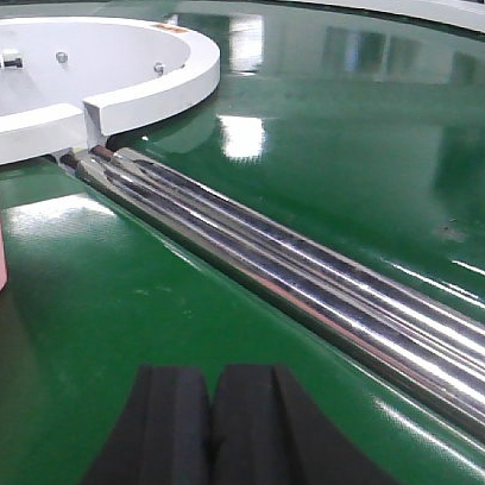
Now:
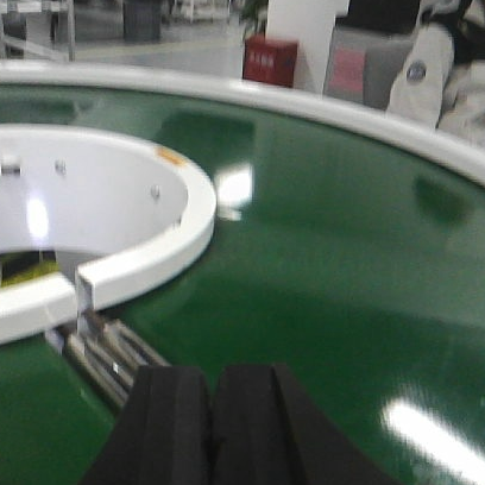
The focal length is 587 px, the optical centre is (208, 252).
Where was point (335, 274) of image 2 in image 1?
[345, 105]
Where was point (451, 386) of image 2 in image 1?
[466, 171]
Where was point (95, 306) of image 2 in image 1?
[104, 132]
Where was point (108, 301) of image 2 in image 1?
[117, 130]
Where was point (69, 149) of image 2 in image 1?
[69, 36]
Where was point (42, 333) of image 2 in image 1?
[53, 157]
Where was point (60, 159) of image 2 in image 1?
[61, 51]
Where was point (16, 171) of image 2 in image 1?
[18, 65]
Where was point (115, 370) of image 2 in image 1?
[129, 180]
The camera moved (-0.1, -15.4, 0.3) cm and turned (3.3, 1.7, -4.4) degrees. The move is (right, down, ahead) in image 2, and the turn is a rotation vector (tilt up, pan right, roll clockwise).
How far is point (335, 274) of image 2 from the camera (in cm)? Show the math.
In image 1: (345, 105)
Lens distortion: small
With the camera's turn undone = (345, 105) rotated by (-3.3, -1.7, 4.4) degrees = (335, 151)
Disparity in y = 151 - 274 = -123 px
Pixels from centre = 151 - 252 = -101 px
Depth = (focal length * move down - pixels from centre * move ahead) / disparity = (587 * (-15.4) - (-101) * 0.3) / (-123) = (-9039.8 - (-30.3)) / (-123) = -9009.5 / (-123) = 73.2 cm
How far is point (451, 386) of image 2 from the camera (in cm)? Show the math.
In image 1: (466, 171)
Lens distortion: small
With the camera's turn undone = (466, 171) rotated by (-3.3, -1.7, 4.4) degrees = (448, 225)
Disparity in y = 225 - 386 = -161 px
Pixels from centre = 225 - 252 = -27 px
Depth = (focal length * move down - pixels from centre * move ahead) / disparity = (587 * (-15.4) - (-27) * 0.3) / (-161) = (-9039.8 - (-8.1)) / (-161) = -9031.7 / (-161) = 56.1 cm
